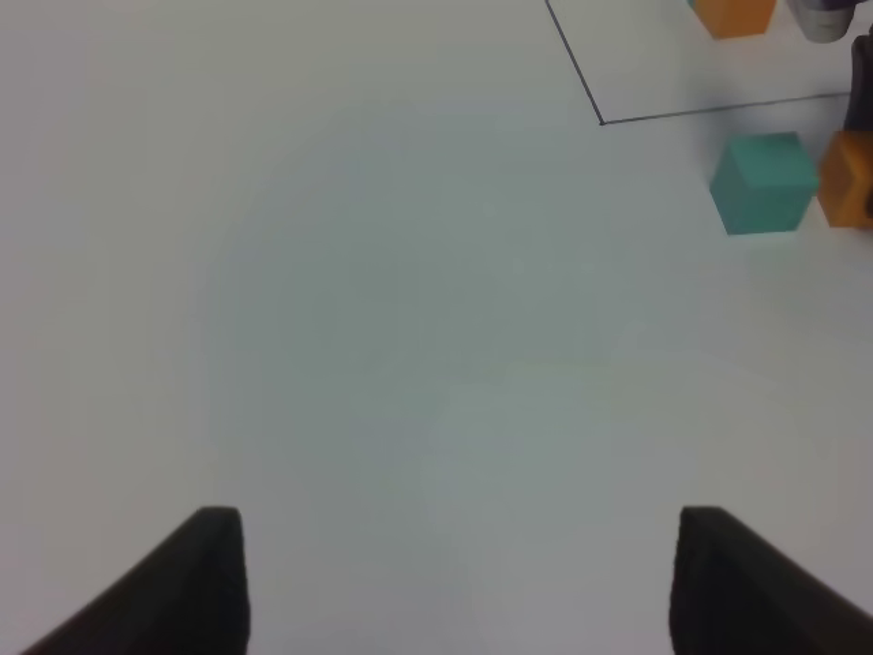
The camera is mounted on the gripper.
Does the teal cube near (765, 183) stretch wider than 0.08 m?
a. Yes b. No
b
